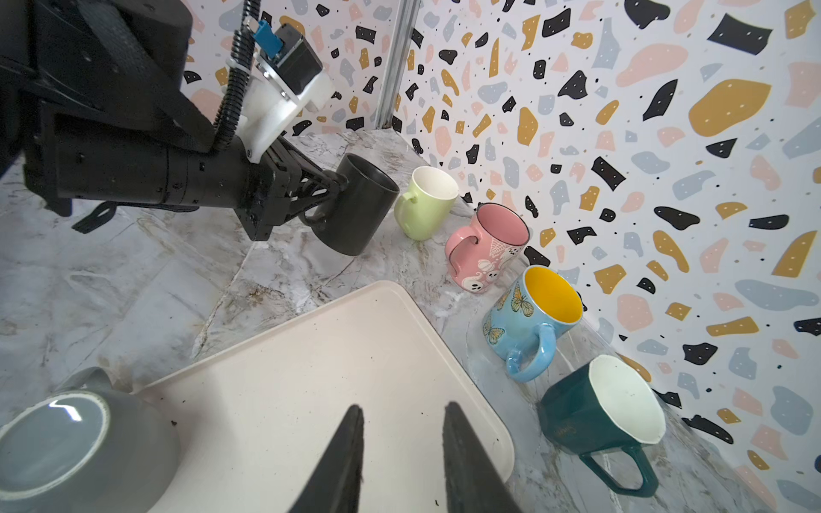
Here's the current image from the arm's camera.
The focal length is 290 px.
If a line-scan sensor read this frame column by column starting from the left edge, which would it capture first, the green mug at column 423, row 205 or the grey mug at column 90, row 449? The grey mug.
Told to pick the object farther left in the photo, which should the robot choose: the green mug at column 423, row 205 or the grey mug at column 90, row 449? The grey mug.
If a wipe transition reveals the image starting from the right edge, is the gripper revealed after or before the pink mug at column 483, row 244? After.
Ranking the objects by how close they appear to the image's bottom edge, closest first, does the grey mug at column 90, row 449 rank above the pink mug at column 483, row 244? Yes.
If you crop this photo a little at a time from the bottom edge, which of the grey mug at column 90, row 449 or the green mug at column 423, row 205 gets cut off first? The grey mug.
A rope from the camera is just long enough to reach the green mug at column 423, row 205. Would it reach the grey mug at column 90, row 449 too? Yes.
